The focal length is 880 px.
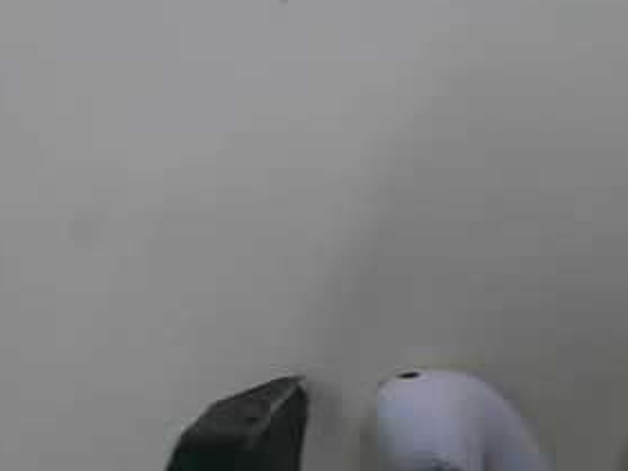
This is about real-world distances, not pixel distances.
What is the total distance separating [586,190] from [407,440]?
1.46 inches

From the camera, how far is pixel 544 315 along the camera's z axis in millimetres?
101

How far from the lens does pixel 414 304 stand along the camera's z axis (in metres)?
0.104

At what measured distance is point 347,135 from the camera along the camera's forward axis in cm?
10.9

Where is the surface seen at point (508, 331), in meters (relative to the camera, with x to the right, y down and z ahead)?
(0.023, 0.011, 0.101)

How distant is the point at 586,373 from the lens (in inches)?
3.90

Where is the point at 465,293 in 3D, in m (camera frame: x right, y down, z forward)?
(0.018, 0.007, 0.103)

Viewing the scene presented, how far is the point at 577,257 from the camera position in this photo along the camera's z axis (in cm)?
10.1

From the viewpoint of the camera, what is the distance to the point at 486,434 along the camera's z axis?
3.86 inches

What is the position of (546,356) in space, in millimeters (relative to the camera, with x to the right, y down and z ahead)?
(28, 14, 100)

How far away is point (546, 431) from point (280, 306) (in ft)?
0.117

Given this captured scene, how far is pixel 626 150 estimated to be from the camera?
10.2 cm

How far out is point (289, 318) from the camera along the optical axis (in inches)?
4.21

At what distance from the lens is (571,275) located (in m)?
0.101
